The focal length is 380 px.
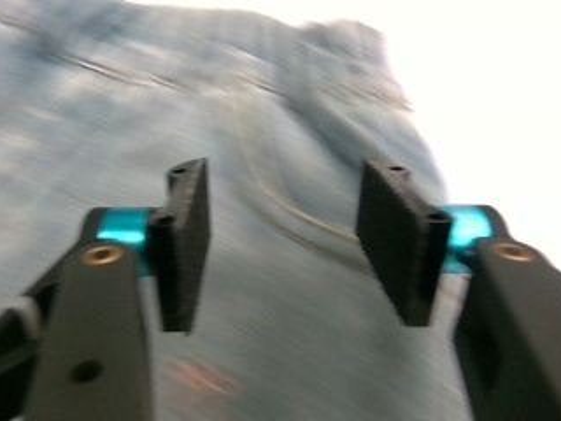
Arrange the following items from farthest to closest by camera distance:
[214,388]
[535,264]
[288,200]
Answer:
[288,200], [214,388], [535,264]

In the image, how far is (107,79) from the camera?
174mm

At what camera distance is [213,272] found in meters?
0.132

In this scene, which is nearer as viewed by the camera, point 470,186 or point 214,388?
point 214,388

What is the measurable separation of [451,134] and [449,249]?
0.103 m

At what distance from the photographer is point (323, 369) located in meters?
0.119

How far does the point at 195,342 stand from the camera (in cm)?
12.0

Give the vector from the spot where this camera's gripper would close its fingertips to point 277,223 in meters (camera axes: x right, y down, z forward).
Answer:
(-0.002, -0.002, 0.029)

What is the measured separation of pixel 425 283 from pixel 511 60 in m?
0.161

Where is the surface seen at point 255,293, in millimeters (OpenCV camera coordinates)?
(-9, 28, 129)

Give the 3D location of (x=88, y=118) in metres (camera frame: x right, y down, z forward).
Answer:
(-0.085, -0.041, 0.163)

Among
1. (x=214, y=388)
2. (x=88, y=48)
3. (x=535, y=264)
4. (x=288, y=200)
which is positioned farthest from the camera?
(x=88, y=48)

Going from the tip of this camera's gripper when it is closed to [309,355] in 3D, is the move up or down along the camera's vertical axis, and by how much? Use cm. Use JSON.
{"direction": "down", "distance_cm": 3.9}

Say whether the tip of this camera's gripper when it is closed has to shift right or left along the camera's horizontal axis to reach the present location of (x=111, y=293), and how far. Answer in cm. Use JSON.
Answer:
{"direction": "left", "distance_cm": 2.8}

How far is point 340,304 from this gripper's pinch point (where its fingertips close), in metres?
0.035

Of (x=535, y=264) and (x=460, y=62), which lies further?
(x=460, y=62)

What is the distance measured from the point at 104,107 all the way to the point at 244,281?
0.340ft

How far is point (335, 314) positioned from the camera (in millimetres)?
127

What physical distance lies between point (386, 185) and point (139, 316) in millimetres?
65

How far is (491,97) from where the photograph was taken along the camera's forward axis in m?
0.180

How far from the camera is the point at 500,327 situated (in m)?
0.063

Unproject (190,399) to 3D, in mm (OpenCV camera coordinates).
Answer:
(-27, 57, 114)

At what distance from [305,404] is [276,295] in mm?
34

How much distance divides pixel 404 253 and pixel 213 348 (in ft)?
0.226

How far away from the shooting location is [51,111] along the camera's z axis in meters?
0.164

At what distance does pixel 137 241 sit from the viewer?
78 millimetres
